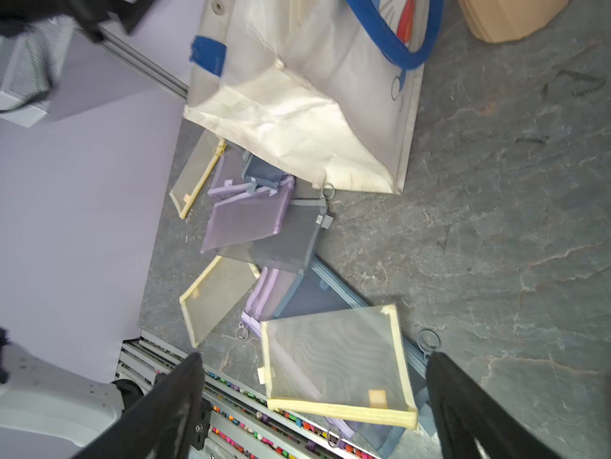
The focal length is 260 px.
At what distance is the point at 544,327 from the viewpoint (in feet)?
0.795

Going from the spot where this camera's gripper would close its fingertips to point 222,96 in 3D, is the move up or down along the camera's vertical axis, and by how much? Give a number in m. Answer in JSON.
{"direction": "up", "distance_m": 0.159}

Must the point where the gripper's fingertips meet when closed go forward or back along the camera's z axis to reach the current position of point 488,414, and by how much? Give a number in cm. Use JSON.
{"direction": "back", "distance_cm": 3.1}

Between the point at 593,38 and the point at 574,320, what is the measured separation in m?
0.274

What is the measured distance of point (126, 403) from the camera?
444 millimetres

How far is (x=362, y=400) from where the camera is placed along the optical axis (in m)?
0.330

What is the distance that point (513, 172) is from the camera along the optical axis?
0.912 feet

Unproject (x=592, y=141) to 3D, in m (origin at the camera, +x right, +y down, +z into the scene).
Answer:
(0.286, -0.082, 0.244)

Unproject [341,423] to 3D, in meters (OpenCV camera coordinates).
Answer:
(0.047, 0.233, 0.338)

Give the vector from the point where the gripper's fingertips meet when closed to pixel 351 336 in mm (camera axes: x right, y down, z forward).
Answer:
(59, 87, 256)

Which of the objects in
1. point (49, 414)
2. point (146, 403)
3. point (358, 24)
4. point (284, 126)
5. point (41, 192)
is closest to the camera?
point (146, 403)

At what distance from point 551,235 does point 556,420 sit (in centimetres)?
15.8

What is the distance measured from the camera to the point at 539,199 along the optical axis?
26.1cm

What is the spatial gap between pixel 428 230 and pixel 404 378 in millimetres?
168

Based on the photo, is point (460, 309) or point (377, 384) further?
point (377, 384)

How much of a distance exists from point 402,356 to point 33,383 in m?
0.428

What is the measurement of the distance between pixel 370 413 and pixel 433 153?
1.015ft

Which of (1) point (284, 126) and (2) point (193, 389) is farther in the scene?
(1) point (284, 126)

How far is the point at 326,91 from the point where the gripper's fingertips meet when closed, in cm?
20.0

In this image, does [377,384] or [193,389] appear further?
[377,384]

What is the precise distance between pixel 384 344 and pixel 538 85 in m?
0.334

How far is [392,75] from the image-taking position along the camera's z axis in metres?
0.274

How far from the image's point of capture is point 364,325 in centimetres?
34.5

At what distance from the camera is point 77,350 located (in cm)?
65.3

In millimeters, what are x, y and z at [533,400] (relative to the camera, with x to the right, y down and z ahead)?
(215, 150, 238)

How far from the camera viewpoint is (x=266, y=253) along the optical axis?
0.419 metres

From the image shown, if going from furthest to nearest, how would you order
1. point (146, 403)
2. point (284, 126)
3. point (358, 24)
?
1. point (284, 126)
2. point (358, 24)
3. point (146, 403)
